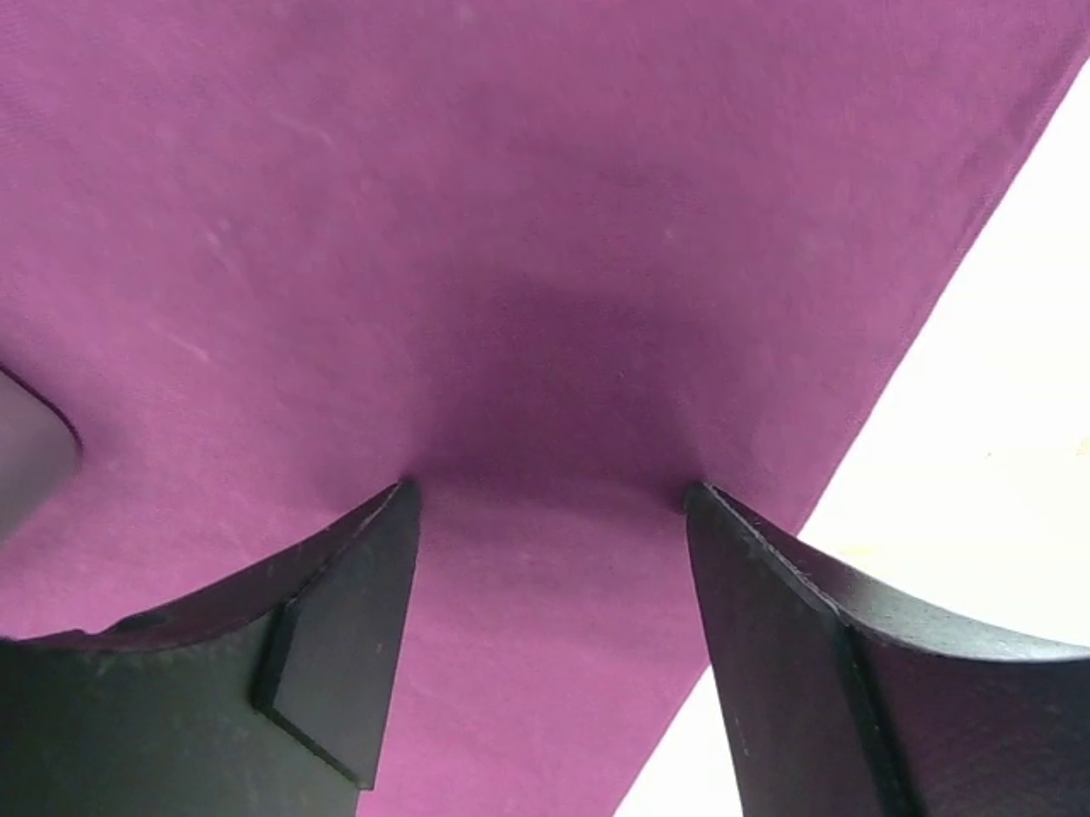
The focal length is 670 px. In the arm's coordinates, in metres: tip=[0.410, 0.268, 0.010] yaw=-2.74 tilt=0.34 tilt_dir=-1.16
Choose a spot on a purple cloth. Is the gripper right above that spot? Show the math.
Purple cloth: pixel (562, 259)
Where the gripper would land: (552, 499)
Error right in the picture ≈ 0.002 m
Error up in the picture ≈ 0.056 m
Picture right, in the arm's axes = (cos(yaw), sin(yaw)) = (cos(-2.74), sin(-2.74)) = (-0.920, -0.391)
Picture up, in the arm's axes = (-sin(yaw), cos(yaw)) = (0.391, -0.920)
Move = error right * picture right + error up * picture up = 0.002 * (-0.920, -0.391) + 0.056 * (0.391, -0.920) = (0.020, -0.052) m
Target = tip + move = (0.410, 0.268) + (0.020, -0.052) = (0.430, 0.216) m
Distance to move = sqrt(0.020^2 + (-0.052)^2) = 0.056 m
Lined up (within 0.02 m)? 0.056 >= 0.02, so no
